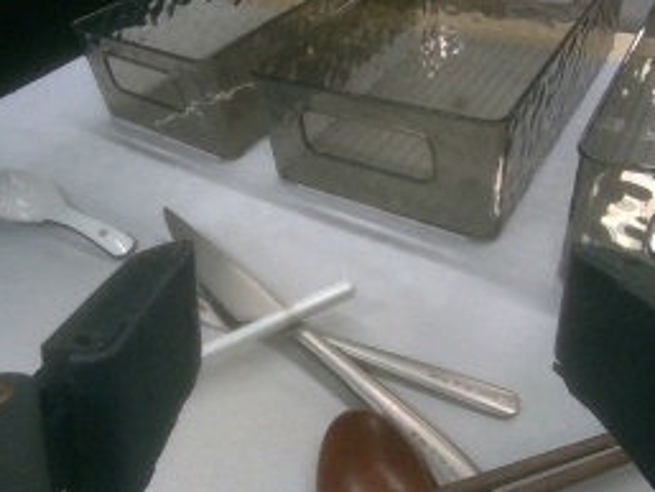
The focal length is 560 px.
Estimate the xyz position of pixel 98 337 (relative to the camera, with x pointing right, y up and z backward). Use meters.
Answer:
(-0.028, -0.011, -0.067)

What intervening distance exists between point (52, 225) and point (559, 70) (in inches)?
12.88

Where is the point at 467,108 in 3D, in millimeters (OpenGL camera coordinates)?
(101, 100, -399)

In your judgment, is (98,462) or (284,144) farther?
(284,144)

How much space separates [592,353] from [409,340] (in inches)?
6.99

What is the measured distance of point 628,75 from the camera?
0.964 feet

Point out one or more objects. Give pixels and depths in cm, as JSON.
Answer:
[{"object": "white ceramic spoon", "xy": [36, 202], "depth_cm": 36.6}, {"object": "brown spoon", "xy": [368, 467], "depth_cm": 20.3}, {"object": "knife", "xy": [228, 276], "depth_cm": 28.7}]

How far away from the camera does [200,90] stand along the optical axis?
362 millimetres

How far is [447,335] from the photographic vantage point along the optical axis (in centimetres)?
26.2

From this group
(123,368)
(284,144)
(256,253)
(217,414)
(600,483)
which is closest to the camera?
(123,368)

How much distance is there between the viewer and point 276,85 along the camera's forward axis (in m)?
0.31

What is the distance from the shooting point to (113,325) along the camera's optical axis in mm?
70

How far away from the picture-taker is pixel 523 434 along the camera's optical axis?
0.730 ft

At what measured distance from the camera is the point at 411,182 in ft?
0.99

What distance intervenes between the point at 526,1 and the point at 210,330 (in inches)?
14.71

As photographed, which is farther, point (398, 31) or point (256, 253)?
point (398, 31)

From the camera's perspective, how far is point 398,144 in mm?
305

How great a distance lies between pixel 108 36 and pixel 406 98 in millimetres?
220
